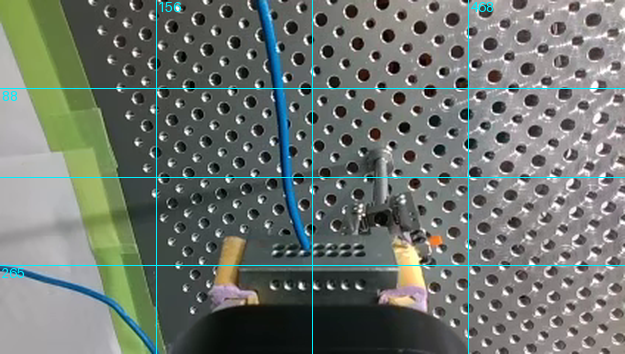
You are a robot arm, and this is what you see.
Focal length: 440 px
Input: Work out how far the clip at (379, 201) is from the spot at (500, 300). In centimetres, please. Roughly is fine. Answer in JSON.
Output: {"result_cm": 17}
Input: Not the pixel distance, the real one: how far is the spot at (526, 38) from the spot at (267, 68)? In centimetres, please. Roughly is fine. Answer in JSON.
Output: {"result_cm": 17}
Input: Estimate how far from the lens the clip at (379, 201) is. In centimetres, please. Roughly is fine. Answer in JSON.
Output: {"result_cm": 21}
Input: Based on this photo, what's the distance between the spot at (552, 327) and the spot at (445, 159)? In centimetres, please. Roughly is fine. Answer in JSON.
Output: {"result_cm": 15}
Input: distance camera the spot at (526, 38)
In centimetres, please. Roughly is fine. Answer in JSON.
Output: {"result_cm": 28}
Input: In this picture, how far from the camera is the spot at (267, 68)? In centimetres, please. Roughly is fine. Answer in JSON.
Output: {"result_cm": 31}
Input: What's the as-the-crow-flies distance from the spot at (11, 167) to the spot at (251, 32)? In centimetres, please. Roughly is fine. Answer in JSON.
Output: {"result_cm": 22}
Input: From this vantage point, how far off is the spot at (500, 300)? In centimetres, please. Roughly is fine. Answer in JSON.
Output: {"result_cm": 32}
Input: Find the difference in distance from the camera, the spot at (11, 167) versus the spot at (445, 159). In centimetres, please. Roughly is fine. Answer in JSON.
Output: {"result_cm": 5}
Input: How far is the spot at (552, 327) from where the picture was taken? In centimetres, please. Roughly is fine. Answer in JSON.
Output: {"result_cm": 32}
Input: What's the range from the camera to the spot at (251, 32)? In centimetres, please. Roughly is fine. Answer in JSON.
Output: {"result_cm": 30}
